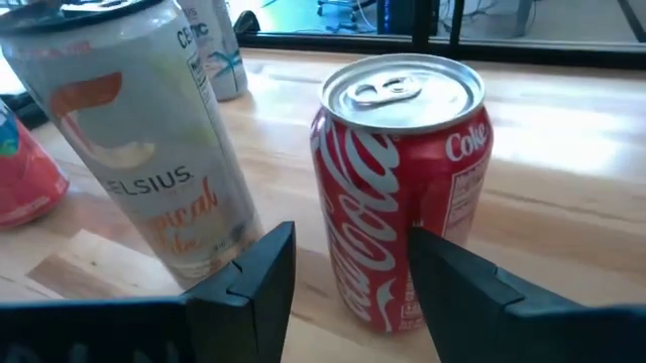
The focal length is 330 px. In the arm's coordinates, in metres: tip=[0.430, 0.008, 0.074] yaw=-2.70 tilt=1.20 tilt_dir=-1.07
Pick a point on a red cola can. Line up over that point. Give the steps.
Red cola can: at (405, 182)
Spot straight below the gripper: (365, 269)
Error right in the picture ≈ 0.016 m
Error up in the picture ≈ 0.003 m
Picture right, in the arm's axes = (cos(yaw), sin(yaw)) = (cos(-2.70), sin(-2.70)) = (-0.904, -0.427)
Picture up, in the arm's axes = (-sin(yaw), cos(yaw)) = (0.427, -0.904)
Move = error right × picture right + error up × picture up = 0.016 × (-0.904, -0.427) + 0.003 × (0.427, -0.904) = (-0.013, -0.010) m
New position = tip + move = (0.430, 0.008) + (-0.013, -0.010) = (0.417, -0.002) m
Distance to move = √((-0.013)² + (-0.010)²) = 0.016 m
Lined up before the move (within 0.02 m)? 0.016 < 0.02, so yes
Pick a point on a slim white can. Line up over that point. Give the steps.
Slim white can: at (141, 151)
Spot straight below the gripper: (365, 269)
Error right in the picture ≈ -0.072 m
Error up in the picture ≈ 0.023 m
Picture right, in the arm's axes = (cos(yaw), sin(yaw)) = (cos(-2.70), sin(-2.70)) = (-0.904, -0.427)
Picture up, in the arm's axes = (-sin(yaw), cos(yaw)) = (0.427, -0.904)
Move = error right × picture right + error up × picture up = -0.072 × (-0.904, -0.427) + 0.023 × (0.427, -0.904) = (0.075, 0.010) m
New position = tip + move = (0.430, 0.008) + (0.075, 0.010) = (0.505, 0.018) m
Distance to move = √(0.075² + 0.010²) = 0.076 m
Lined up before the move (within 0.02 m)? 0.076 ≥ 0.02, so no
